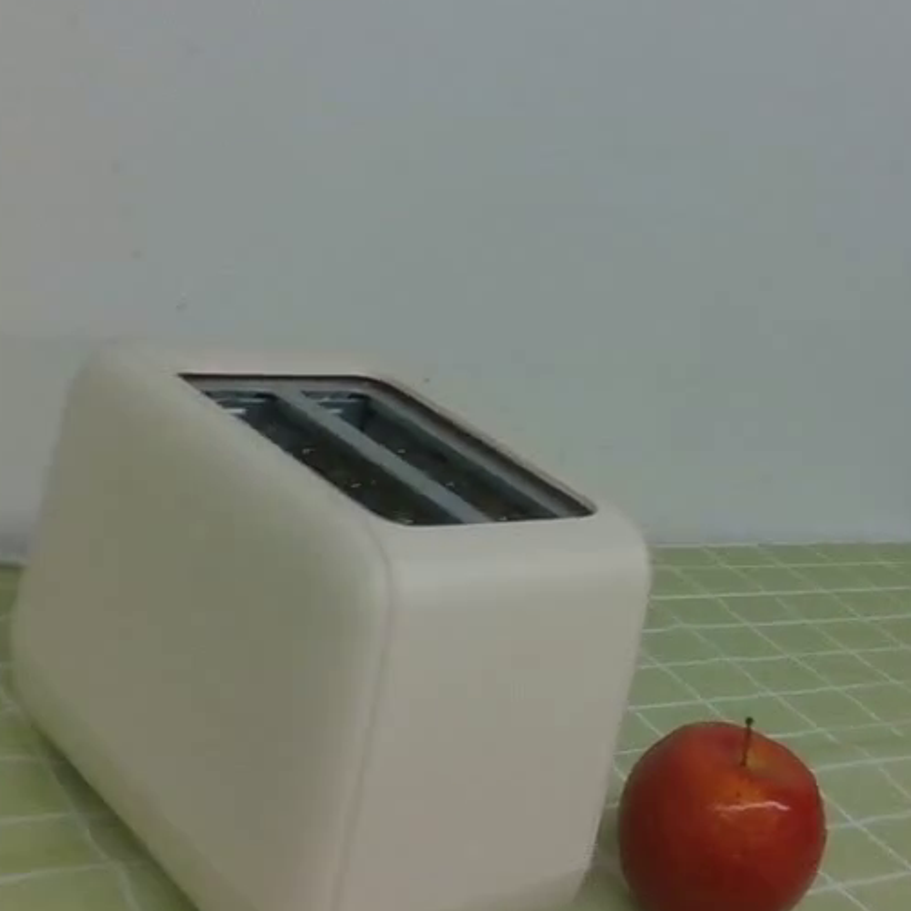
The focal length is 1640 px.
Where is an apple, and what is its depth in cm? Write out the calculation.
Location: (717, 810)
Edges: (618, 840), (825, 825)
Apparent size = √((825 - 618)² + (840 - 825)²) = 208 px
True size ≈ 7.8 cm
Depth = focal length × true size / apparent size = 1640 × 7.8 / 208 = 61.5 cm
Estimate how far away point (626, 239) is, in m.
0.947
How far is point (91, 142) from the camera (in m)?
0.754
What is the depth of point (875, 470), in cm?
116.6
